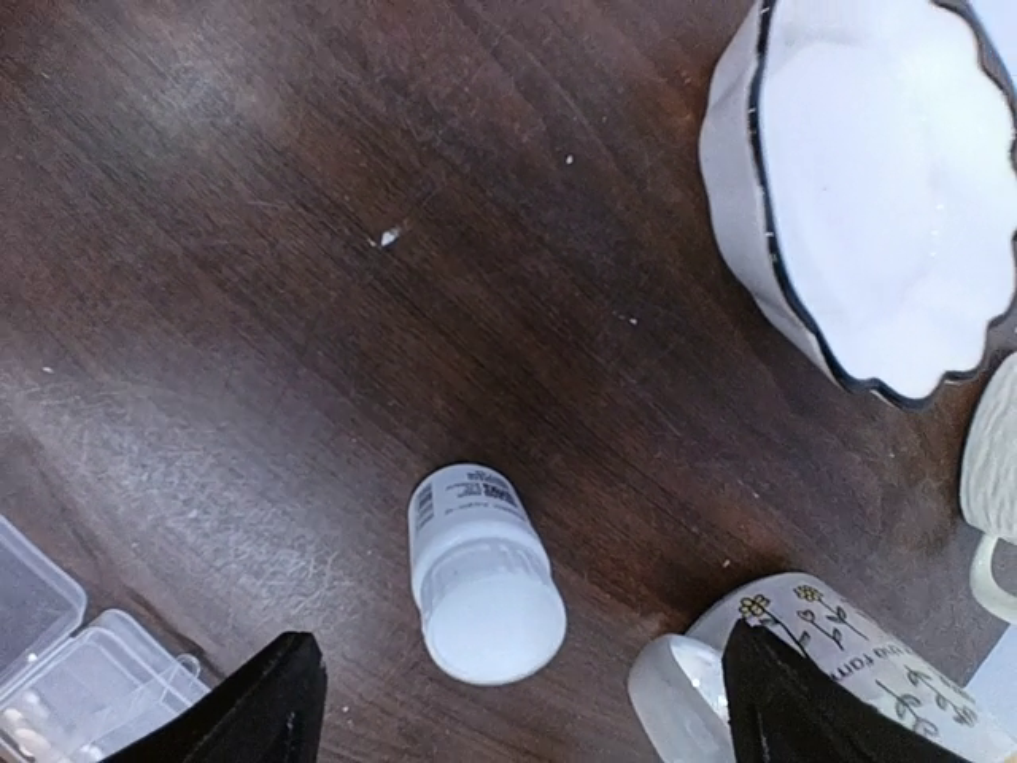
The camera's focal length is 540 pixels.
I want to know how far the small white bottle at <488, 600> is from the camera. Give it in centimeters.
approximately 9.8 cm

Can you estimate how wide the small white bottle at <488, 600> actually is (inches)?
approximately 1.2 in

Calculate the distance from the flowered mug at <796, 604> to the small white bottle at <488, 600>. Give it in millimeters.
approximately 125 mm

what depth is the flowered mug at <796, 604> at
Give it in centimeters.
approximately 15.9 cm

